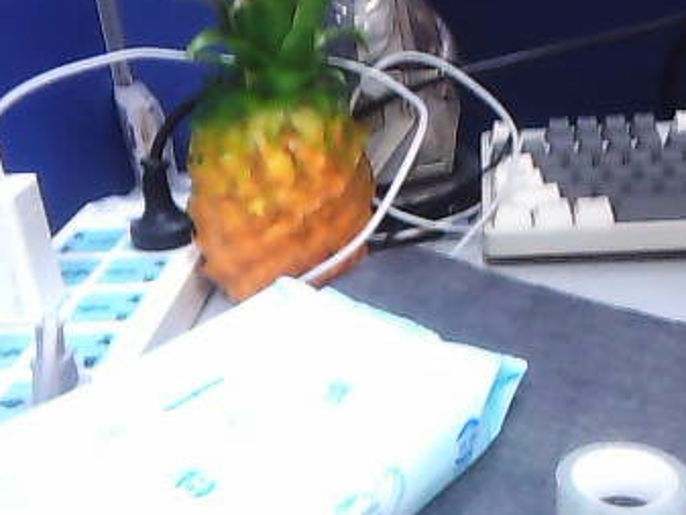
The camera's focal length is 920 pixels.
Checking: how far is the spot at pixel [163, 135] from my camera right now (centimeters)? About 53.7 centimeters.
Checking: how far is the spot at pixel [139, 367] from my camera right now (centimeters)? About 34.1 centimeters.
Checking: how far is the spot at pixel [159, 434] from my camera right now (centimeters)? About 30.0 centimeters.
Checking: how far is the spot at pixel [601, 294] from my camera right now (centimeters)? About 50.3 centimeters.
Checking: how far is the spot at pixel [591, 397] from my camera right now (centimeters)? About 37.3 centimeters.
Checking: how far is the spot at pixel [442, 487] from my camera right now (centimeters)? About 32.2 centimeters.
